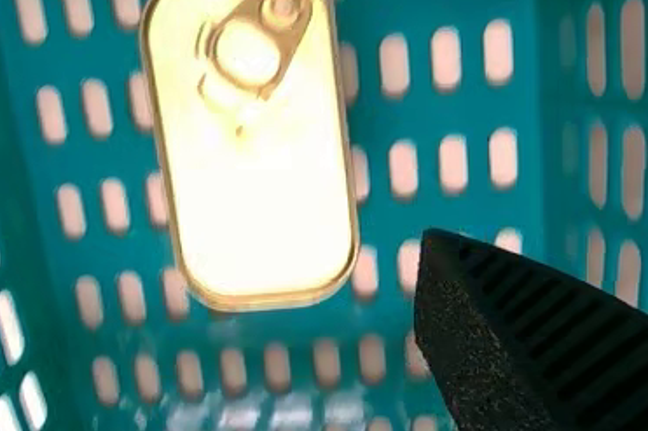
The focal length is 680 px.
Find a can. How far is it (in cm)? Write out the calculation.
Location: (255, 184)
Edges: (158, 146), (347, 122)
Size in the image = √((347 - 158)² + (146 - 122)²) = 191 px
Real size ≈ 5.7 cm
Depth = focal length × real size / size in the image = 680 × 5.7 / 191 = 20.3 cm
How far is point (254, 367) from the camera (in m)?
0.28
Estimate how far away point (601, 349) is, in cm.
8.9
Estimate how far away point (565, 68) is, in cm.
22.4
